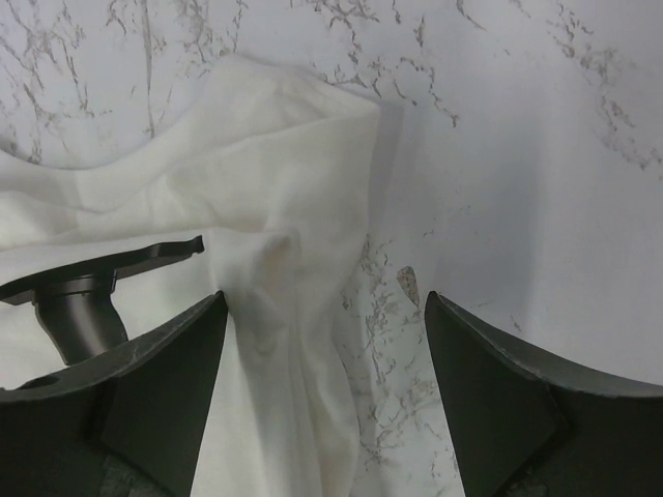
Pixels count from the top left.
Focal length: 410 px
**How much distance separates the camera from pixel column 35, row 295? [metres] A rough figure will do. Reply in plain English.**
The range from the camera to pixel column 35, row 295 is 0.16 m.

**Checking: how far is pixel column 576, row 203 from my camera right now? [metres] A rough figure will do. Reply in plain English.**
The distance from the camera to pixel column 576, row 203 is 0.14 m.

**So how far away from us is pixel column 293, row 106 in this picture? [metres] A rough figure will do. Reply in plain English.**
Looking through the camera, pixel column 293, row 106 is about 0.16 m away.

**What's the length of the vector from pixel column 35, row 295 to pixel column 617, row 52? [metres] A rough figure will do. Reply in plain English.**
Pixel column 617, row 52 lies at a distance from pixel column 35, row 295 of about 0.23 m.

